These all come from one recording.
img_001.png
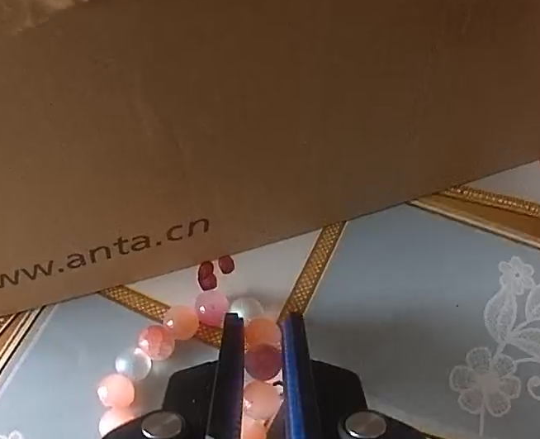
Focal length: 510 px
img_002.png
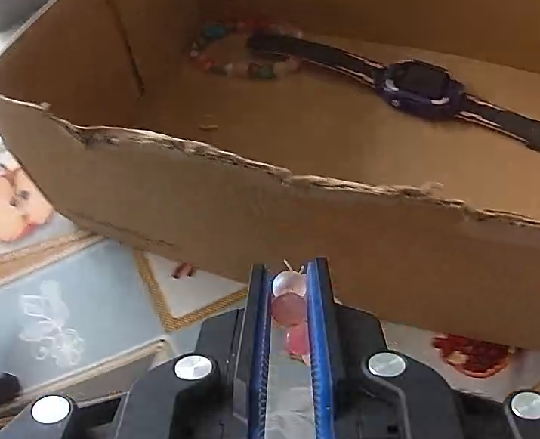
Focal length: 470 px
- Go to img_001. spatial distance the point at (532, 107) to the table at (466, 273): 6.0 cm
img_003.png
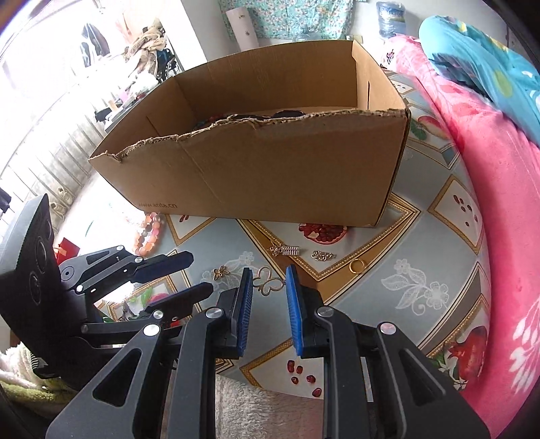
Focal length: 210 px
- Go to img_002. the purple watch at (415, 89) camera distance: 27.8 cm
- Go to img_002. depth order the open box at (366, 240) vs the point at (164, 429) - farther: The open box at (366, 240)
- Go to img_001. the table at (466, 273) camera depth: 15.5 cm
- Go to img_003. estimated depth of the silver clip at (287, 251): 17.7 cm
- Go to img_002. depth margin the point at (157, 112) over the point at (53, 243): 4.5 cm
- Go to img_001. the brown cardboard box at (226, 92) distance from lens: 10.4 cm
